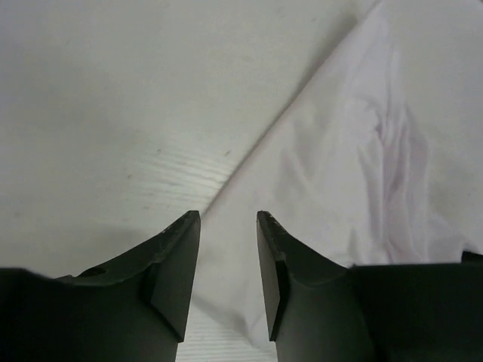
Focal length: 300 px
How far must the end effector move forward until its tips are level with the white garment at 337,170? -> 11.7 centimetres.
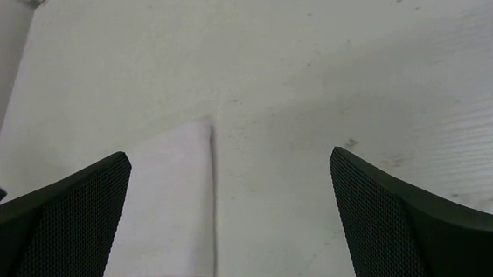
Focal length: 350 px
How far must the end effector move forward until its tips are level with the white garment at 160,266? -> 1.2 centimetres.
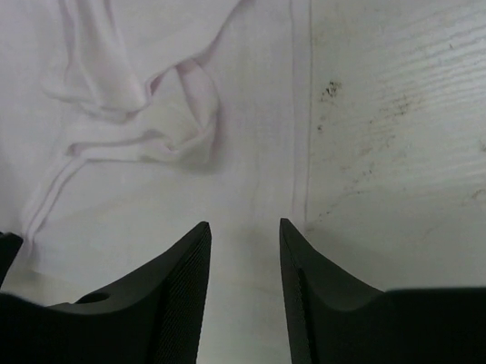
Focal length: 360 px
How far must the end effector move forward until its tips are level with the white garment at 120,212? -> 5.6 centimetres.
